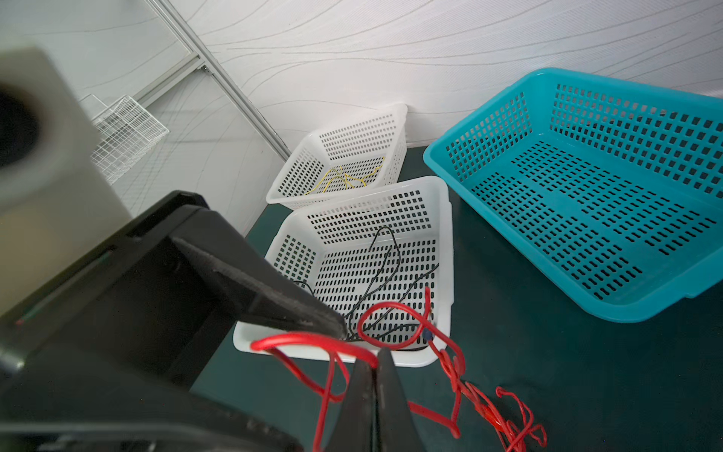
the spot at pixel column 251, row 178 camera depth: 83.2cm
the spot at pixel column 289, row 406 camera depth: 40.3cm
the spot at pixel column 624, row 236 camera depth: 33.8cm
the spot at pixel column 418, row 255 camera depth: 46.0cm
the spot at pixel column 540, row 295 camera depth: 34.3cm
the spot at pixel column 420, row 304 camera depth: 40.7cm
